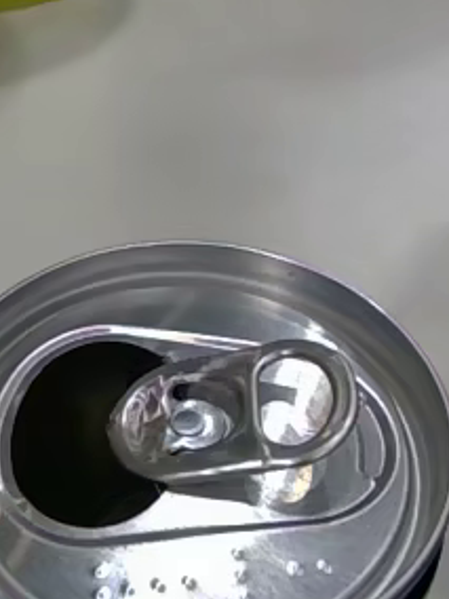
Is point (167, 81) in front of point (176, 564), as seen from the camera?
no

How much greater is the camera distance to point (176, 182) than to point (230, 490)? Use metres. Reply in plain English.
Close to 0.218m.

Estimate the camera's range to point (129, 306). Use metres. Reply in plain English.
Looks like 0.095m.

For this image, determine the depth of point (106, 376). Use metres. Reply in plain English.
Around 0.088m.

